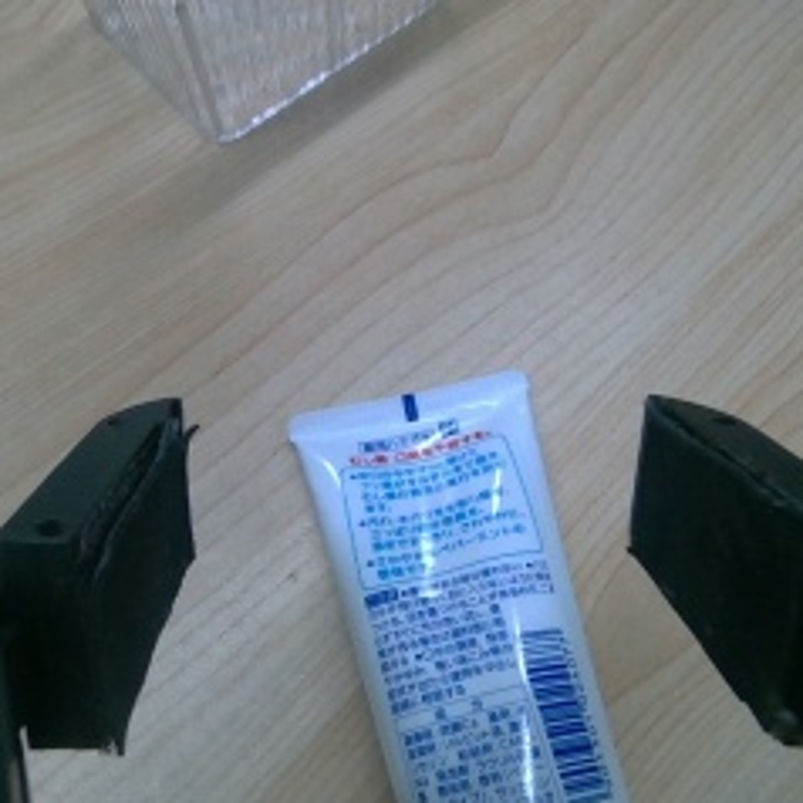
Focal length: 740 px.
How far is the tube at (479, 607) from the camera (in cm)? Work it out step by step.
Physical size ≈ 4.7 cm
Edges: (356, 637), (569, 586)
Apparent size = √((569 − 356)² + (637 − 586)²) = 219 px
Distance from the camera = focal length × physical size ÷ apparent size = 740 × 4.7 ÷ 219 = 15.9 cm
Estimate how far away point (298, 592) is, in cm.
17.8
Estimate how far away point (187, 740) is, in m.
0.167
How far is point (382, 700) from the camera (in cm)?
14.9
